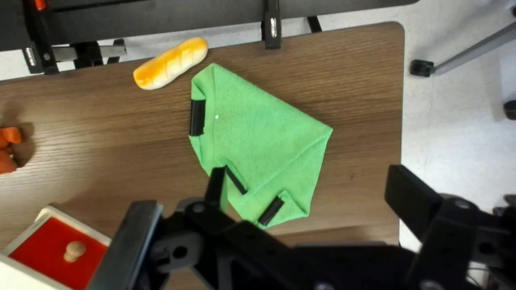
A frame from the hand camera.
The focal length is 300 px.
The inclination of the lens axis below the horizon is 71°.
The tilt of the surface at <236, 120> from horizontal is 5°.
